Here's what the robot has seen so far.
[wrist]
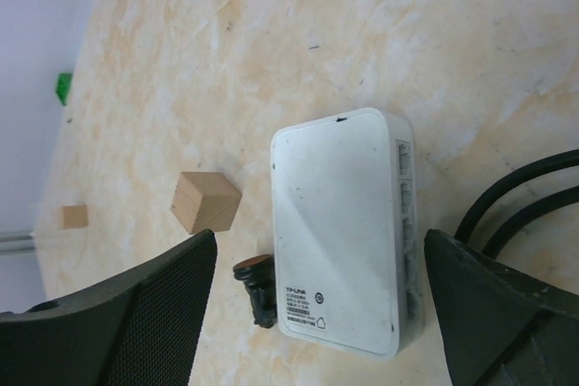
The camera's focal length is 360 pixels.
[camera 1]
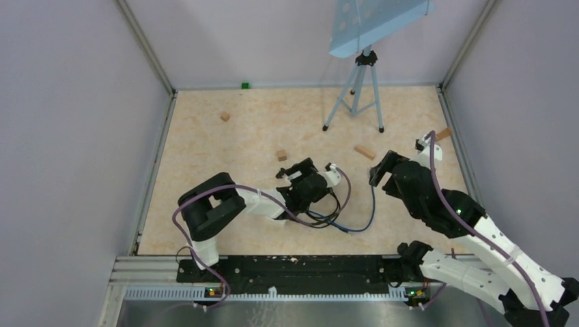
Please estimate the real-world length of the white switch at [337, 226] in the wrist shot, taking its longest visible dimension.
10.1 cm
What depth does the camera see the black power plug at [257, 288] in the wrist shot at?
20.4 cm
